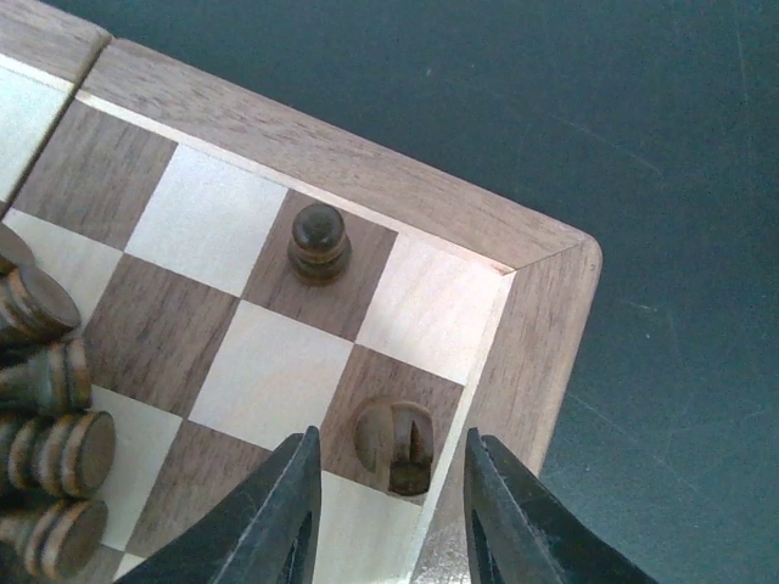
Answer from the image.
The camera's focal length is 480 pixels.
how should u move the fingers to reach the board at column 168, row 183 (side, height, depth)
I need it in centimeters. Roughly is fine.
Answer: left 6; up 5; forward 5
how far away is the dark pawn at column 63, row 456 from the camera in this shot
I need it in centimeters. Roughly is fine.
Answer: 9
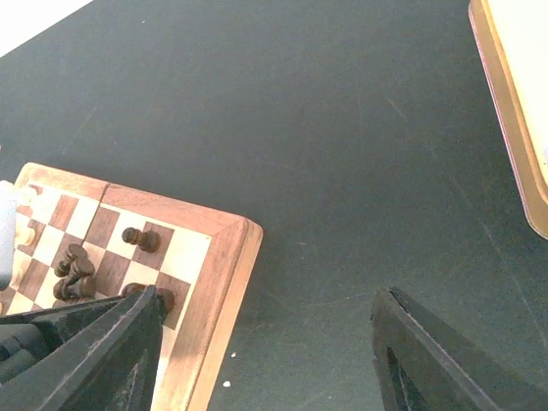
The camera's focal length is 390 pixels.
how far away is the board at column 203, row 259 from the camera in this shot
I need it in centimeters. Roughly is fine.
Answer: 25
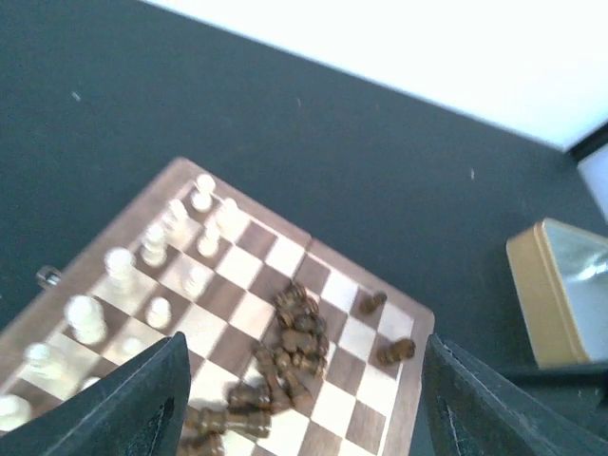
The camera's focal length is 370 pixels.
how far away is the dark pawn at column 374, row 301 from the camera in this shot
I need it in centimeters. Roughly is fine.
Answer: 32
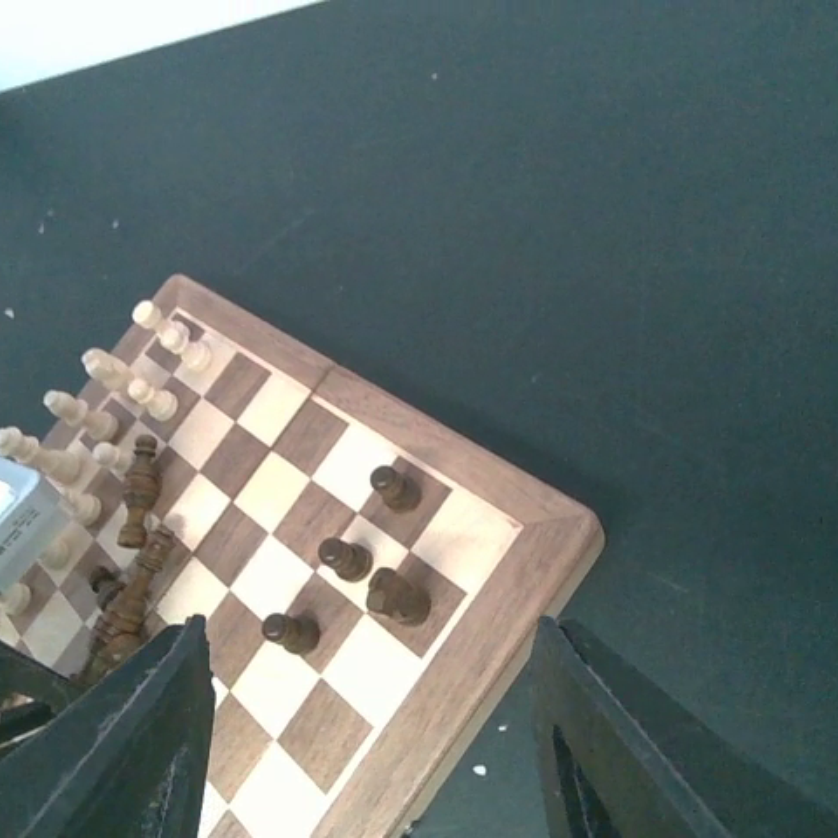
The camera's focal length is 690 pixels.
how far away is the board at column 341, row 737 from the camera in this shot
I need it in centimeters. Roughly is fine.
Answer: 26
